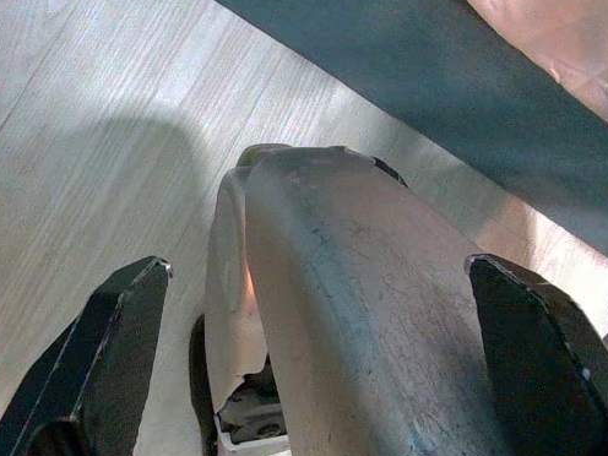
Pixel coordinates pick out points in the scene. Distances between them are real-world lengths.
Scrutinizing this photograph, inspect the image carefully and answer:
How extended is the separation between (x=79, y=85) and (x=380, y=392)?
511 millimetres

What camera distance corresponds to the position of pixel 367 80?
1.905 feet

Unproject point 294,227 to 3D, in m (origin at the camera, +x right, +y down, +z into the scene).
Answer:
(-0.003, 0.000, 0.156)

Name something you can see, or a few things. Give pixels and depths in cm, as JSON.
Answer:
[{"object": "wooden floor", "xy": [34, 90], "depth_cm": 50.0}]

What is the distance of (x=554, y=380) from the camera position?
78 mm

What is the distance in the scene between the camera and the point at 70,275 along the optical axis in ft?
1.678

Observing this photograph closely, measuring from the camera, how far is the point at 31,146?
50.0 centimetres

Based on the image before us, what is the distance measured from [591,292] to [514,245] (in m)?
0.134

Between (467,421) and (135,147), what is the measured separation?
0.500 metres

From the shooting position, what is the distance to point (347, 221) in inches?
6.02

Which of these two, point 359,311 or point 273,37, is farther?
point 273,37

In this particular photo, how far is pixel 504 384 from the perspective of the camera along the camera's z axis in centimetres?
9.1

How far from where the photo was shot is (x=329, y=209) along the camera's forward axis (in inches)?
6.32

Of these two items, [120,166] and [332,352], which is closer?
[332,352]

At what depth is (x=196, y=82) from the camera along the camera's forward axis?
0.535 m

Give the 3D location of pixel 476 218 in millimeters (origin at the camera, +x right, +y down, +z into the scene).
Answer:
(219, -12, 643)

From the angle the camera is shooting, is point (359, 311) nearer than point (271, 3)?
Yes

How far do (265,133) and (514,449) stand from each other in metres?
0.500
